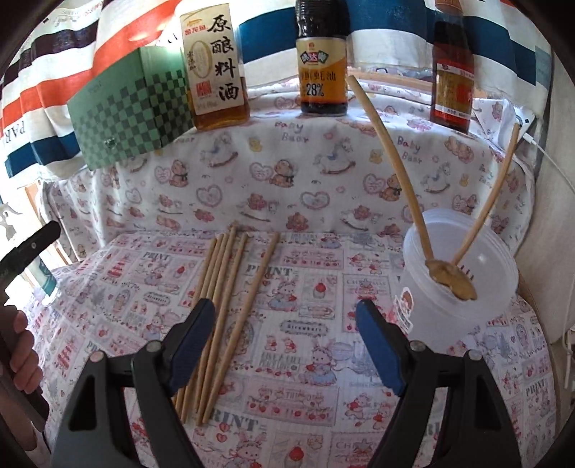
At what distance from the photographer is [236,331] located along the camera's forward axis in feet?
0.613

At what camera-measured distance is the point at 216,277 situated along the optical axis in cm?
23.9

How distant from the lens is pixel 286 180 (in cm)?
24.4

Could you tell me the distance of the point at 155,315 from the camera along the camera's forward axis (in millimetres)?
206

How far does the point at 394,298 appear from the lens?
0.669 ft

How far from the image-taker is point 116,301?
218mm

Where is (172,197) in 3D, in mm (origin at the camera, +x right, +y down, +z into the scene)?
(-153, -62, 265)

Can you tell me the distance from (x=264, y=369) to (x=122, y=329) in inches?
6.81

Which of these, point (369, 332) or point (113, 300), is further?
point (113, 300)

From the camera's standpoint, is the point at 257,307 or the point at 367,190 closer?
the point at 257,307

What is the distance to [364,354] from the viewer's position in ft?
0.540

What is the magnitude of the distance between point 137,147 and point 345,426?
13.84 inches

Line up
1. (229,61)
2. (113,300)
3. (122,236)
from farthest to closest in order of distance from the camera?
(122,236)
(113,300)
(229,61)

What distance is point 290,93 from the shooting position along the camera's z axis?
267 mm

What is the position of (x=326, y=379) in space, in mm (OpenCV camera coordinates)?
(33, 111, 151)

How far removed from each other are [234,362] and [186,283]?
0.118 meters

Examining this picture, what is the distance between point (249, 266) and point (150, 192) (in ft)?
0.582

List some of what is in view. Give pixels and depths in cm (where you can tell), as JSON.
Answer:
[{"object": "bear-pattern cloth", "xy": [287, 172], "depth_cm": 23.7}, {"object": "printed tablecloth", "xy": [305, 359], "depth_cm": 16.8}, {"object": "bare wooden chopsticks", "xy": [223, 309], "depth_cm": 20.5}, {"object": "clear plastic tub", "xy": [478, 313]}, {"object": "cooking wine bottle", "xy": [215, 72], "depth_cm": 17.7}, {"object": "dark sauce bottle", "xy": [321, 79], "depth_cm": 18.9}]
